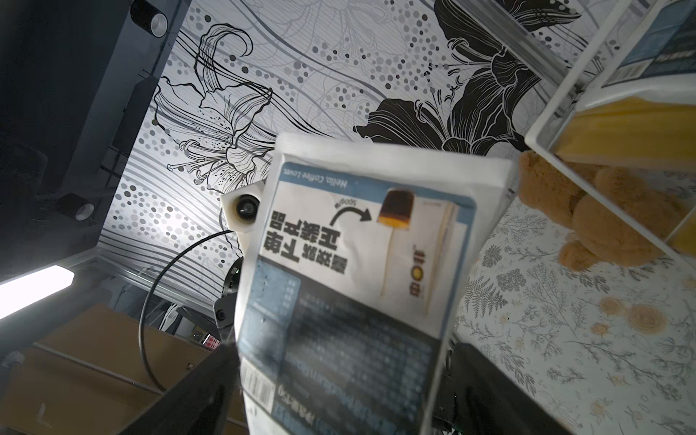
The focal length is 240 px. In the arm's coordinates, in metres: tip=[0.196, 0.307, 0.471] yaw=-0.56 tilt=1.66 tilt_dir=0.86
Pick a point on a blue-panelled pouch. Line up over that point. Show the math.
Blue-panelled pouch: pixel (361, 285)
Going straight down, the gripper lands at: (346, 356)
Error right in the picture ~ 0.029 m
Error up in the picture ~ -0.003 m
Picture right, in the arm's axes = (cos(yaw), sin(yaw)) = (cos(-0.56), sin(-0.56)) = (0.847, -0.531)
Picture up, in the arm's axes = (-sin(yaw), cos(yaw)) = (0.531, 0.847)
Move = error right * picture right + error up * picture up = 0.029 * (0.847, -0.531) + (-0.003) * (0.531, 0.847) = (0.023, -0.018) m
Target = tip + move = (0.196, 0.307) + (0.023, -0.018) = (0.219, 0.289) m
Length of the move = sqrt(0.023**2 + (-0.018)**2) = 0.029 m
Lined up before moving (within 0.02 m)? 0.029 >= 0.02, so no
